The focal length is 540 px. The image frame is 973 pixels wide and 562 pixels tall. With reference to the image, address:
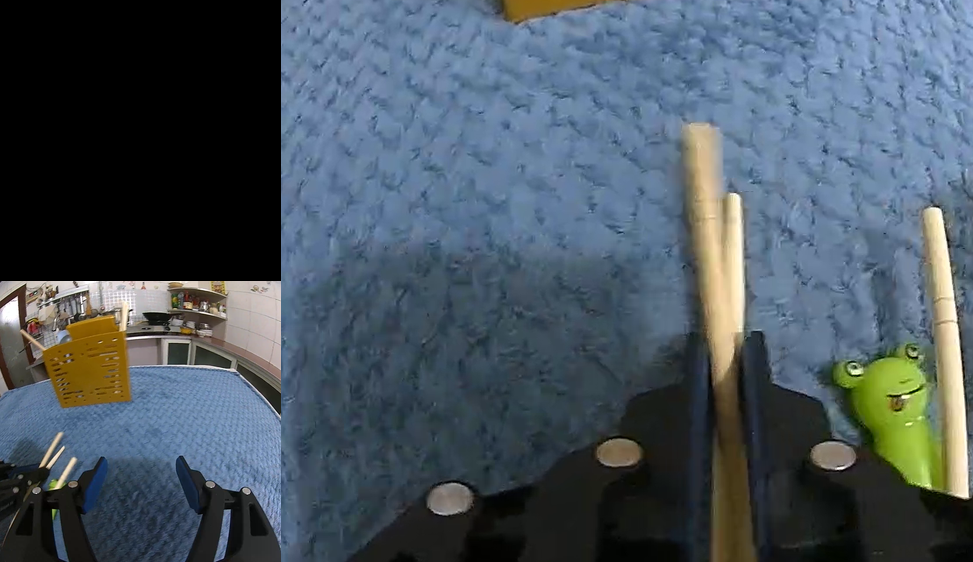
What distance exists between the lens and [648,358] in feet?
0.425

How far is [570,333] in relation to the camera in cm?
13.3

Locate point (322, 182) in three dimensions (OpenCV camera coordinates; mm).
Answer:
(-101, -28, 155)

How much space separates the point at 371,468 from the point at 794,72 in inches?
7.04

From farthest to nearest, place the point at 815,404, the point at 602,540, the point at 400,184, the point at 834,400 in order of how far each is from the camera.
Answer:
the point at 400,184, the point at 834,400, the point at 815,404, the point at 602,540

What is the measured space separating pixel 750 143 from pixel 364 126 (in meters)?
0.129

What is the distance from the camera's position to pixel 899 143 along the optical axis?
15.6cm

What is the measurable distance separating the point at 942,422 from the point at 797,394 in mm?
44

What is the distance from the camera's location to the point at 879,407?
111 millimetres

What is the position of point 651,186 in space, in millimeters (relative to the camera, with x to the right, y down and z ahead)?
(7, -27, 151)

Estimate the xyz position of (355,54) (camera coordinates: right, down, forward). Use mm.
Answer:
(-112, -84, 182)

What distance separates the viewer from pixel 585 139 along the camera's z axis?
0.521 ft

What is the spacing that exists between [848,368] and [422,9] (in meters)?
0.205

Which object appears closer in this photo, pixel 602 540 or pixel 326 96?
pixel 602 540

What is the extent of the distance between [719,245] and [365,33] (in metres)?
0.169

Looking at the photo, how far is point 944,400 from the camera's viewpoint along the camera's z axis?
0.110m

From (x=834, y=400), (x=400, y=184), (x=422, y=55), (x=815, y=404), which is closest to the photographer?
(x=815, y=404)

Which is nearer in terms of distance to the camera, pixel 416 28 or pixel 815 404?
pixel 815 404

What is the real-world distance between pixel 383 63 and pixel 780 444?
186mm

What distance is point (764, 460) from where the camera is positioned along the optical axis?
0.079 m

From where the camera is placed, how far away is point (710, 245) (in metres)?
0.136

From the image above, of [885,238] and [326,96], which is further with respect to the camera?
[326,96]

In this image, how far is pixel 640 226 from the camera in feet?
0.477
